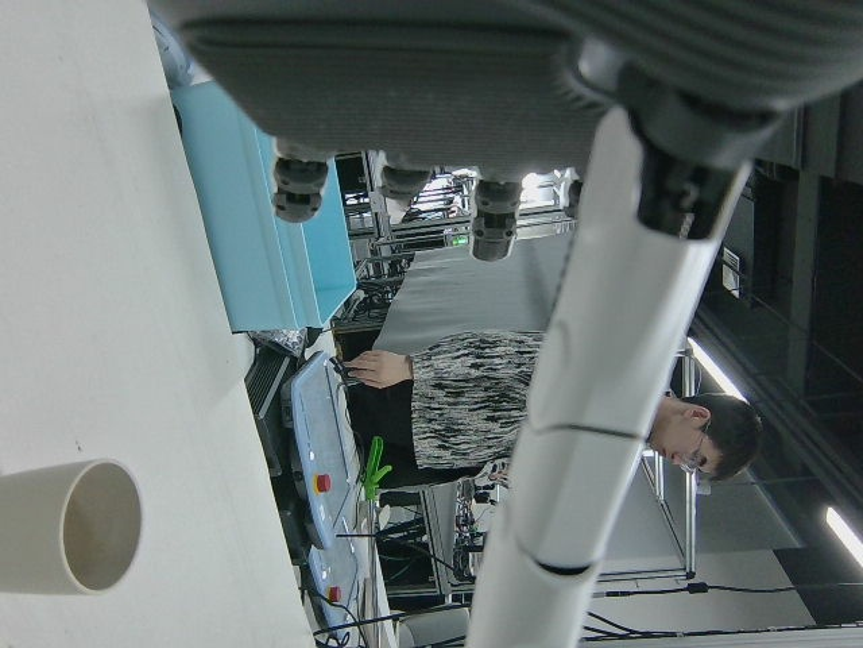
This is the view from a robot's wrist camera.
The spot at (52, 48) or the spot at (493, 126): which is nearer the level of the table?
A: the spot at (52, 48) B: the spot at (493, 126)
A
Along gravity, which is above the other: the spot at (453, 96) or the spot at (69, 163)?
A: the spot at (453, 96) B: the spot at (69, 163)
A
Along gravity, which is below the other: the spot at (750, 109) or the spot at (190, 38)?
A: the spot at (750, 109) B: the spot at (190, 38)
B
